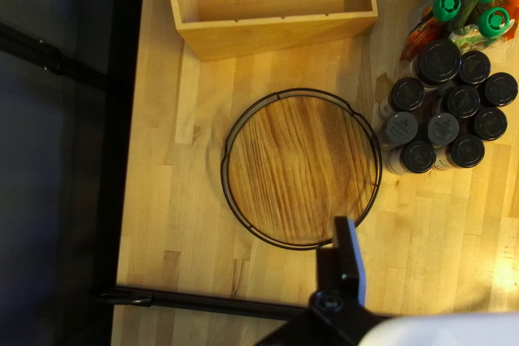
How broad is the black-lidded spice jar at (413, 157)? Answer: 3.9 cm
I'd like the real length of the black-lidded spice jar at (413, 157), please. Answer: 7.1 cm
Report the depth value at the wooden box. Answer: 48.8 cm
